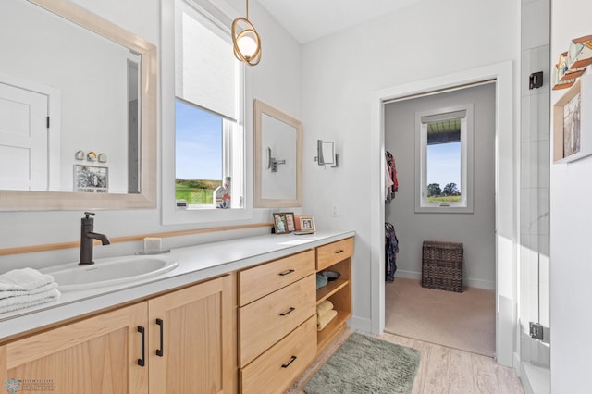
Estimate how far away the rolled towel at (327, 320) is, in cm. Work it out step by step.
Edge pixels: (336, 310), (317, 330)
Physical span ≈ 20.8 cm
Span in the image = √((336 - 317)² + (330 - 310)²) = 28 px
Focal length ≈ 280 px
Distance from the camera = focal length × physical span / span in the image = 280 × 20.8 / 28 = 208.0 cm
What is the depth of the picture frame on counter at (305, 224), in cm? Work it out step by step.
Edge pixels: (295, 224), (315, 224)
Physical span ≈ 18.2 cm
Span in the image = 315 - 295 = 20 px
Distance from the camera = focal length × physical span / span in the image = 280 × 18.2 / 20 = 254.8 cm
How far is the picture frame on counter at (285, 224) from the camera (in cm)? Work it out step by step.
Edge pixels: (273, 223), (295, 223)
Physical span ≈ 19.2 cm
Span in the image = 295 - 273 = 22 px
Distance from the camera = focal length × physical span / span in the image = 280 × 19.2 / 22 = 244.4 cm
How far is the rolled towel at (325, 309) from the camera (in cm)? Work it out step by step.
Edge pixels: (316, 314), (331, 302)
Physical span ≈ 15.1 cm
Span in the image = √((331 - 316)² + (314 - 302)²) = 19 px
Distance from the camera = focal length × physical span / span in the image = 280 × 15.1 / 19 = 222.5 cm
